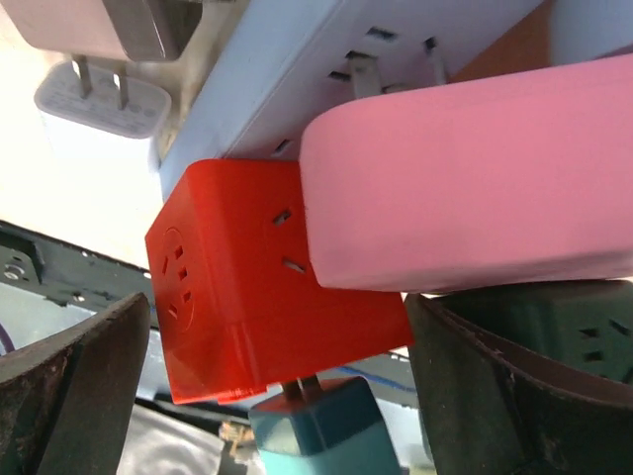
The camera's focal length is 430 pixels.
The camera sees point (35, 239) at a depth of 275 mm.
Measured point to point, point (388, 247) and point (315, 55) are 41 mm apart.
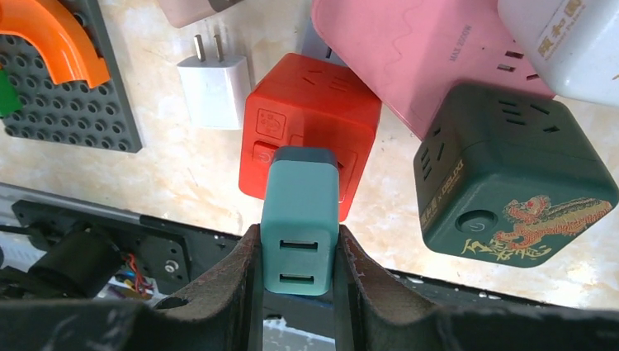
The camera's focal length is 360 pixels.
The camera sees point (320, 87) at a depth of 174 mm.
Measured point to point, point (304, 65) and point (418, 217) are 154 mm apart.
